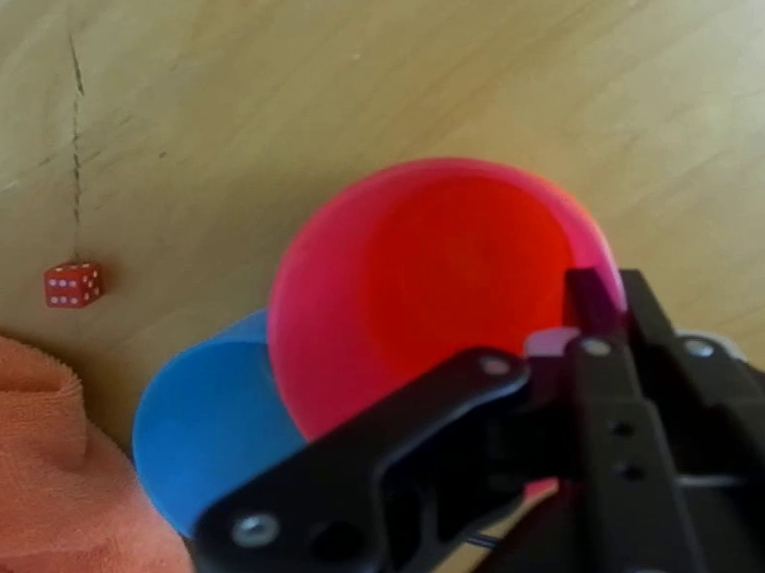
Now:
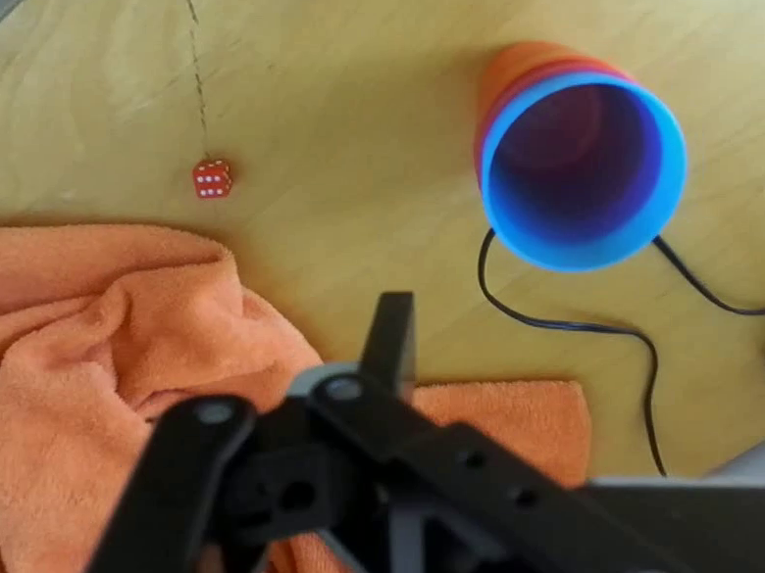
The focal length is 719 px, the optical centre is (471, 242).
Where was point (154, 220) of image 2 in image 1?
[4, 329]
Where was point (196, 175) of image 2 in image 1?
[49, 278]
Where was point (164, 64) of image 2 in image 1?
[39, 139]
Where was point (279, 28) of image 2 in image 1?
[176, 110]
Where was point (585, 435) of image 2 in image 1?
out of view
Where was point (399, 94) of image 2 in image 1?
[316, 205]
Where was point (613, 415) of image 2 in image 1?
out of view
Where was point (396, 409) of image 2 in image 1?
on the gripper
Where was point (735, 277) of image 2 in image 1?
hidden
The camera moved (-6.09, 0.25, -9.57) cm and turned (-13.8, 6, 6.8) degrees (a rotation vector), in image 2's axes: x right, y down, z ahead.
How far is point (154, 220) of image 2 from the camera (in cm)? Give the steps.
In image 1: (4, 329)
Lens distortion: small
Corrected for the turn = (4, 329) rotated by (13.8, -6, -6.8) degrees = (-101, 219)
Disparity in x = -101 - 154 = -255 px
Pixels from centre = -101 - 471 = -572 px
Depth = (focal length * move right - pixels from centre * move ahead) / disparity = (719 * (-6.09) - (-572) * (-9.57)) / (-255) = (-4378.71 - 5474.04) / (-255) = -9852.75 / (-255) = 38.6 cm
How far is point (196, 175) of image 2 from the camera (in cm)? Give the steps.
In image 1: (49, 278)
Lens distortion: small
Corrected for the turn = (49, 278) rotated by (13.8, -6, -6.8) degrees = (-66, 159)
Disparity in x = -66 - 196 = -262 px
Pixels from centre = -66 - 471 = -537 px
Depth = (focal length * move right - pixels from centre * move ahead) / disparity = (719 * (-6.09) - (-537) * (-9.57)) / (-262) = (-4378.71 - 5139.09) / (-262) = -9517.8 / (-262) = 36.3 cm
